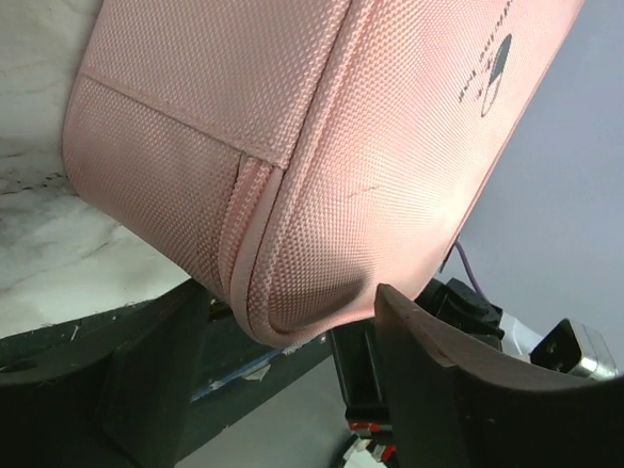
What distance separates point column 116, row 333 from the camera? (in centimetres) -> about 9.2 cm
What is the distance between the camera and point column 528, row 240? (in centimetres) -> about 75.8 cm
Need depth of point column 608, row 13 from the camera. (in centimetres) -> about 66.6 cm
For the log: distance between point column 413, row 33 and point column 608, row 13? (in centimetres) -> about 77.1 cm
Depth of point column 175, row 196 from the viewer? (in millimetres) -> about 110 mm
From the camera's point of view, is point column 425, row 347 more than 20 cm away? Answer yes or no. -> no
